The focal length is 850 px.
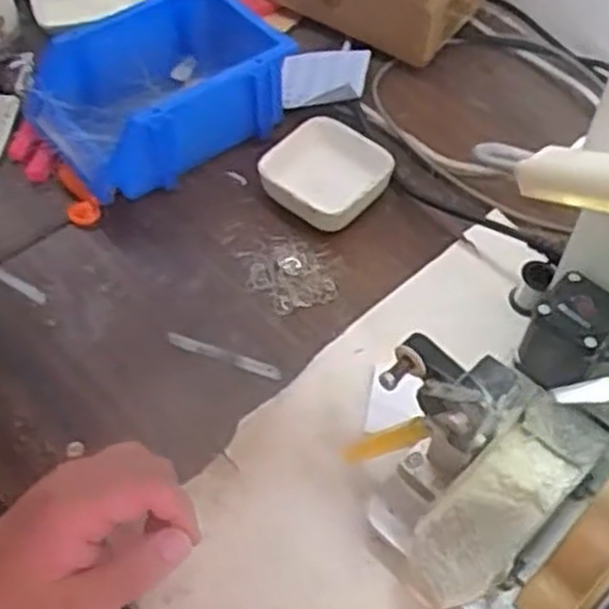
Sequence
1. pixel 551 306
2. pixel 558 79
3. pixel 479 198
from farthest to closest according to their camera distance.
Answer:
pixel 558 79
pixel 479 198
pixel 551 306

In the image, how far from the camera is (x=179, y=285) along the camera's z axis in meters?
0.622

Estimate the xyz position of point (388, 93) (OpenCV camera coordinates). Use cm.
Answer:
(7.6, -19.1, 76.9)

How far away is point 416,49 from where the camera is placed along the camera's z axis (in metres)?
0.769

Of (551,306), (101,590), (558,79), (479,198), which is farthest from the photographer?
(558,79)

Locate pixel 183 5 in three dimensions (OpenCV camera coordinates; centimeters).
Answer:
(-9.6, -23.8, 68.6)

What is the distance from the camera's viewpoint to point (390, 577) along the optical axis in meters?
0.501

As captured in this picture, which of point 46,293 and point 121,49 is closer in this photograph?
point 46,293

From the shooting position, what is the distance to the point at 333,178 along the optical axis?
2.173ft

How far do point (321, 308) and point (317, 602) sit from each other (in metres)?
0.204

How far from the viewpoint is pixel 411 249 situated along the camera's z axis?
646mm

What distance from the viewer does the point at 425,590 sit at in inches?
18.67

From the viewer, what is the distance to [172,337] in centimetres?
59.2

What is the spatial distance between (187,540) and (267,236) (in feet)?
0.886

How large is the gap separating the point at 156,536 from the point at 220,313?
19.8 centimetres

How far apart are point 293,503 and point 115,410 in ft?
0.427

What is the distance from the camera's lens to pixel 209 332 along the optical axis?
597 mm

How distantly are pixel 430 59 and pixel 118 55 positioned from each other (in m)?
0.283

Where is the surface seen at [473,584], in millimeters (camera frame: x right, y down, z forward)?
(93, 154, 467)

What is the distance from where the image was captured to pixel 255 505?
1.727 ft

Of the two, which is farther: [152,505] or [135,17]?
[135,17]

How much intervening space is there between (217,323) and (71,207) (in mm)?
149

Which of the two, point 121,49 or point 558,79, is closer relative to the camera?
point 121,49
